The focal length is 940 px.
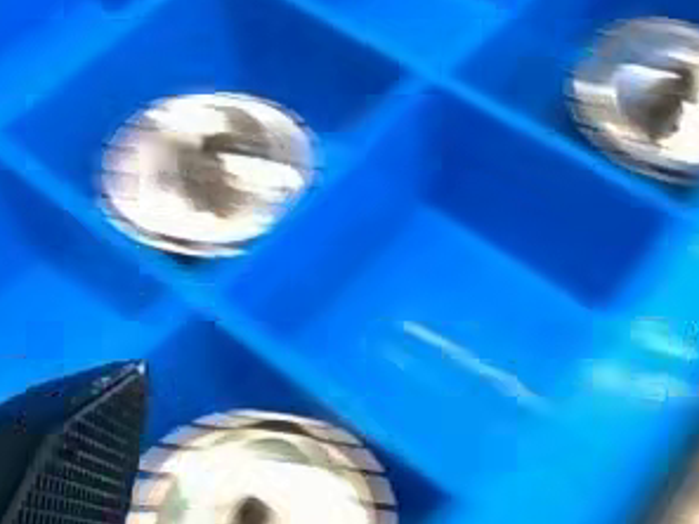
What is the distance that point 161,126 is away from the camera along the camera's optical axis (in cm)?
18.2

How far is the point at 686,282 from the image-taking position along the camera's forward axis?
12.8 cm

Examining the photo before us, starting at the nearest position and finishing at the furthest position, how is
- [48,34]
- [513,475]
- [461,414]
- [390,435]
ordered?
[513,475] < [390,435] < [461,414] < [48,34]

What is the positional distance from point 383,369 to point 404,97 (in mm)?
52

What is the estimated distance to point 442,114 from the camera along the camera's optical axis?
181 millimetres

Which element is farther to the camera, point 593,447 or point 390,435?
point 390,435

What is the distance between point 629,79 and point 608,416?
0.308 feet

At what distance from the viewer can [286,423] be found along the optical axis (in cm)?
14.7

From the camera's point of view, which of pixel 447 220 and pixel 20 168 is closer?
pixel 20 168

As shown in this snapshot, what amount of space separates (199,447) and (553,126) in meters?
0.106

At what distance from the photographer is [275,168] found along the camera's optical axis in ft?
0.594

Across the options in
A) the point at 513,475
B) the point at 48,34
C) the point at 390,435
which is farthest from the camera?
the point at 48,34

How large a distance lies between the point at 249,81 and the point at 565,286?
8.3 centimetres

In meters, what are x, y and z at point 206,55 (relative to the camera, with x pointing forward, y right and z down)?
(0.202, -0.031, -0.044)

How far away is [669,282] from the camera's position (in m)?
0.129

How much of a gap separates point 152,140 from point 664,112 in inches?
3.94

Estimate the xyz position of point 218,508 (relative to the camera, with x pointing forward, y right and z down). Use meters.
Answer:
(0.140, -0.020, 0.037)

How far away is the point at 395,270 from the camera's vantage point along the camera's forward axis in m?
0.194

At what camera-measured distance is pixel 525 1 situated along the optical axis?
0.187m

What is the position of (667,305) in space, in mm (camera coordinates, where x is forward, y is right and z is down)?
(127, 43, 6)

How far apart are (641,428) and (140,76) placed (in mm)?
123

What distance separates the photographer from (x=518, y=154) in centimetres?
17.4

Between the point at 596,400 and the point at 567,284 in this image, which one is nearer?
the point at 596,400
